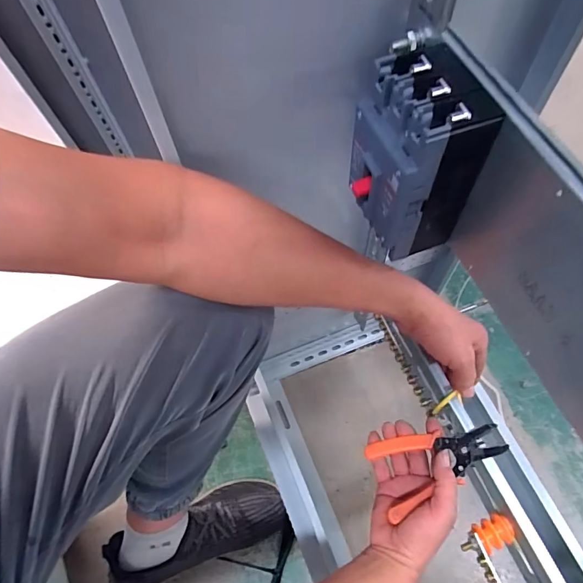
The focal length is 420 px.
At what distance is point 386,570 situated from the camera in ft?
1.231

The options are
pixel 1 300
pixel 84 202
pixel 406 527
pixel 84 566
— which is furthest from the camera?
pixel 1 300

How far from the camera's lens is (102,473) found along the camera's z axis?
377 millimetres

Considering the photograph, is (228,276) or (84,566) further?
(84,566)

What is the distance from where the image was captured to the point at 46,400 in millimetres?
367

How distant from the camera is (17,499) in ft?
1.210

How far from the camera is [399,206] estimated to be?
1.000ft

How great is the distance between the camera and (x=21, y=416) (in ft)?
1.211

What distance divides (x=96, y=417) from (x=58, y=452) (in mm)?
47

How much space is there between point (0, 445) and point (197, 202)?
0.277m

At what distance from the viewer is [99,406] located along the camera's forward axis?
1.197 feet

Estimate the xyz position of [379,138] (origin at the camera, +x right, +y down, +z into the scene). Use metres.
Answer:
(0.061, -0.101, 0.288)

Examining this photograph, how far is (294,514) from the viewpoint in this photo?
0.537m

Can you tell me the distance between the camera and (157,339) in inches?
14.10

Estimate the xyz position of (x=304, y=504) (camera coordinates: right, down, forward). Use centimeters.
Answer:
(1.9, 29.0, 53.5)

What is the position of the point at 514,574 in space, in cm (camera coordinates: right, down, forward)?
(36.6, 46.4, 60.5)

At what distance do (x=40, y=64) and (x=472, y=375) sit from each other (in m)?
0.527

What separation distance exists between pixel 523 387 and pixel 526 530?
0.413 meters

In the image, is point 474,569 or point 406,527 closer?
point 406,527

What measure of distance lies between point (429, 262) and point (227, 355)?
1.427 feet

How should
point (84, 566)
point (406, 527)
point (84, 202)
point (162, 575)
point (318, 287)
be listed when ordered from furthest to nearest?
point (84, 566), point (162, 575), point (406, 527), point (318, 287), point (84, 202)

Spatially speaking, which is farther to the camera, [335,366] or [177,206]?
[335,366]

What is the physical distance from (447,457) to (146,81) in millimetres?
423
